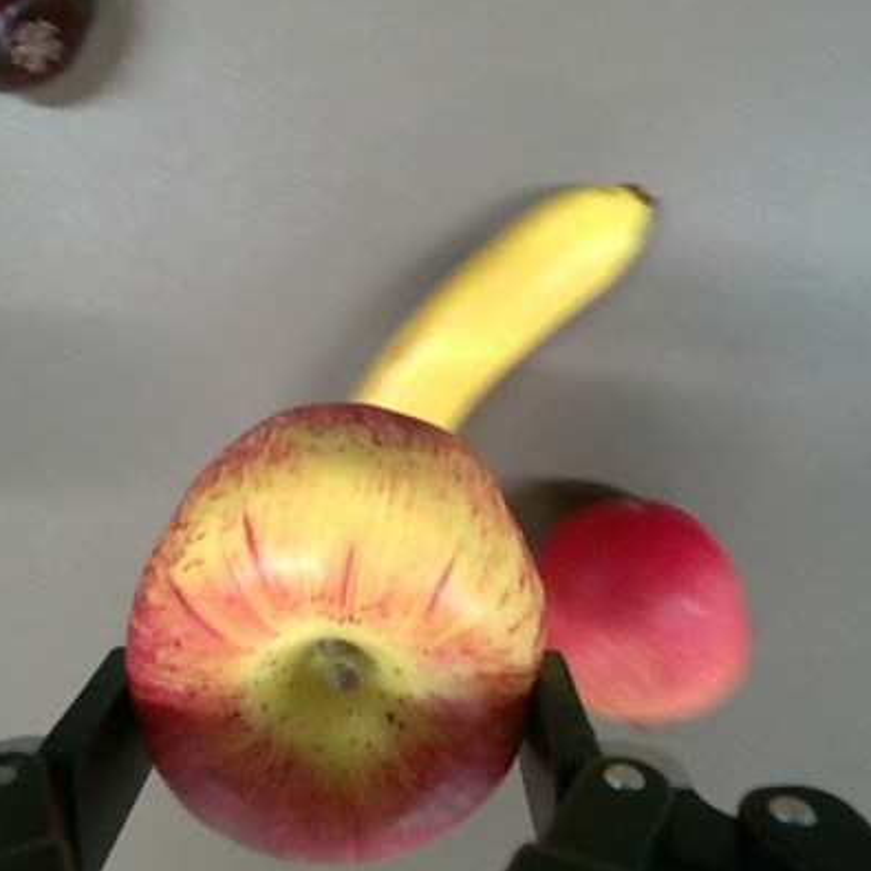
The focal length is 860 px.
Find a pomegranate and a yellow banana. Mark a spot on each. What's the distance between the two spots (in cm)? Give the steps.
Pomegranate: pixel (640, 609), depth ≈ 28.0 cm
Yellow banana: pixel (503, 298), depth ≈ 29.1 cm
Gap across the image ≈ 11.2 cm
Depth gap = 29.1 - 28.0 = 1.1 cm
Straight-line distance = √(gap across the image² + depth gap²) = √(11.2² + 1.1²) = 11.3 cm
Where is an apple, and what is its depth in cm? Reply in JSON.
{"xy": [336, 631], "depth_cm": 12.7}
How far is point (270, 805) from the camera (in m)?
0.133
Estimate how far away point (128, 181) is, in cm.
31.9
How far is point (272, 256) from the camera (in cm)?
32.4
